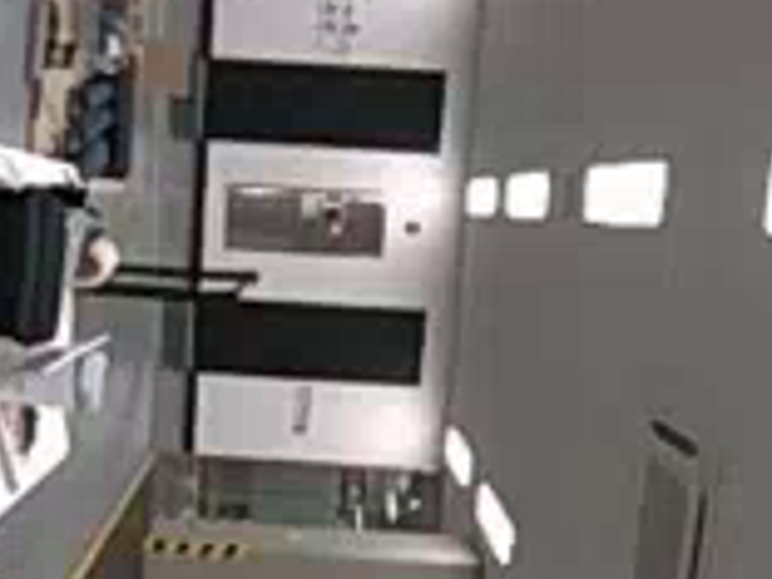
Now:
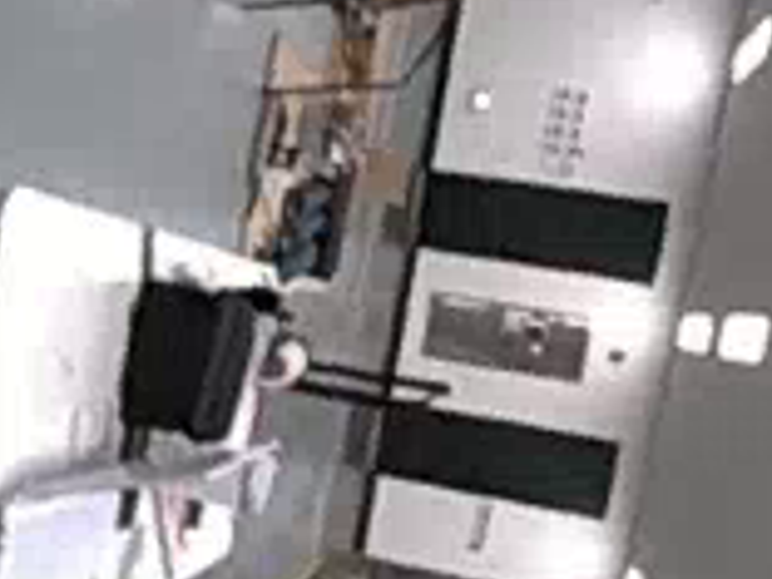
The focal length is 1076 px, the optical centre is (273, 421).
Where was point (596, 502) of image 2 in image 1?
[409, 370]
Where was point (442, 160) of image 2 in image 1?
[221, 47]
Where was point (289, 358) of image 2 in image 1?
[102, 255]
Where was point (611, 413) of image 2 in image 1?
[412, 283]
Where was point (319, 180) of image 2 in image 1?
[99, 76]
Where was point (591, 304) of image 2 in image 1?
[382, 179]
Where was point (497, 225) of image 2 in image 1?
[282, 108]
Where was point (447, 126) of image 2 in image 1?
[221, 11]
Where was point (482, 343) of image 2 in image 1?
[283, 230]
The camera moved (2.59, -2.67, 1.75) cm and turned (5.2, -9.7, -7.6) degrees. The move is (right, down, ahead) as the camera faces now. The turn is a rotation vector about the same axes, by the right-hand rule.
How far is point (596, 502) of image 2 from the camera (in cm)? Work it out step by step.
Match in image 1: (409, 370)
Lens distortion: small
Without the rotation = (409, 370) rotated by (-5.2, 9.7, 7.6) degrees = (599, 499)
Parallax in x = 599 - 596 = 3 px, too small to triangulate
Depth ≈ 987.4 cm
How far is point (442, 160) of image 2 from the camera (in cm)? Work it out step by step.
Match in image 1: (221, 47)
Lens distortion: small
Without the rotation = (221, 47) rotated by (-5.2, 9.7, 7.6) degrees = (445, 159)
Parallax in x = 445 - 442 = 3 px, too small to triangulate
Depth ≈ 1000.8 cm
